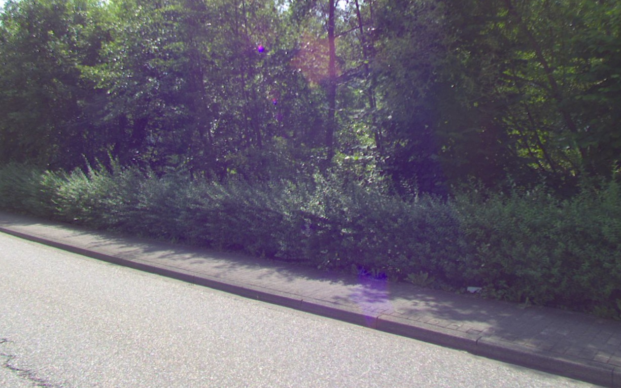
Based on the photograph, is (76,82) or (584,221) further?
(76,82)

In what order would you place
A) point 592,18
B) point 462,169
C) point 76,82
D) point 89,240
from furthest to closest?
point 76,82
point 89,240
point 462,169
point 592,18

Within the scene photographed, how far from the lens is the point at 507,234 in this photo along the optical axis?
5763 mm

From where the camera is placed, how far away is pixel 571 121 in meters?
9.37

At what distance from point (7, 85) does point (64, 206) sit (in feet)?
29.9

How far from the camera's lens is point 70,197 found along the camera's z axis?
12.9 meters

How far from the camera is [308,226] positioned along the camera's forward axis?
741 centimetres

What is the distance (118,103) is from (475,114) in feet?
36.6

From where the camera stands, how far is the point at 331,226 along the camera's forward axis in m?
7.36

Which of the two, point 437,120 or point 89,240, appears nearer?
point 437,120

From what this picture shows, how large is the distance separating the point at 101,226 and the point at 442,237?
8.55m

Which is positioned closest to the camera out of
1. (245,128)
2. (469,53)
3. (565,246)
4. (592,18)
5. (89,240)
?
(565,246)

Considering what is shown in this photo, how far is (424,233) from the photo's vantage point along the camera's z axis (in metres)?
6.56

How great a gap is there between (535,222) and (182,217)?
19.9 feet

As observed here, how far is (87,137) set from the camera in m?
19.6

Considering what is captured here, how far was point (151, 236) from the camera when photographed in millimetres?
11041

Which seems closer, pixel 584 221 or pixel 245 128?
pixel 584 221

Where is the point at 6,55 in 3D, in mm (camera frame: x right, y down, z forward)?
(-11762, -5186, 18652)

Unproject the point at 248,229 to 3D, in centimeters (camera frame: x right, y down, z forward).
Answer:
(-104, 57, 853)

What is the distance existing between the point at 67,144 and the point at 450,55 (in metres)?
20.3

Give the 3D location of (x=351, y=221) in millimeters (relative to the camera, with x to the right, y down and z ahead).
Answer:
(571, 375, 7235)

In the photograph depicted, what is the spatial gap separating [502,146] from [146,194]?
7321 mm

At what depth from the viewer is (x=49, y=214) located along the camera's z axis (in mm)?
13776
